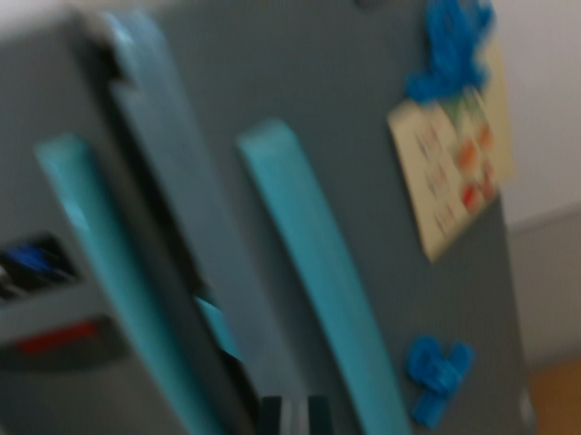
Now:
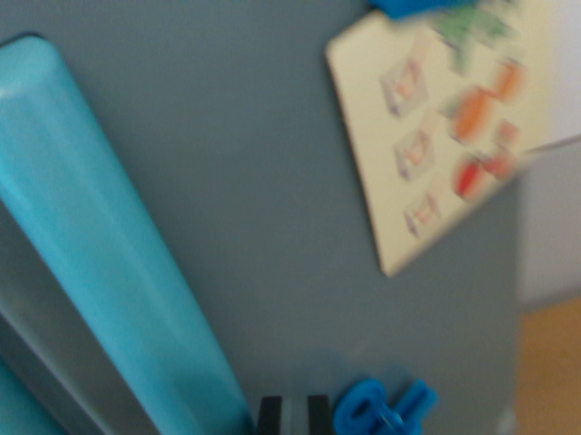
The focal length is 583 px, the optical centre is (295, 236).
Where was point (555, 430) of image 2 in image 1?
out of view
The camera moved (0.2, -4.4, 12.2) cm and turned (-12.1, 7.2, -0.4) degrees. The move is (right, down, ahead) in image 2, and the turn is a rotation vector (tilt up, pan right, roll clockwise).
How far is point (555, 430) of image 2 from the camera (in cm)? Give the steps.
Match in image 1: out of view, so can't triangulate
Estimated depth ≈ 47.4 cm
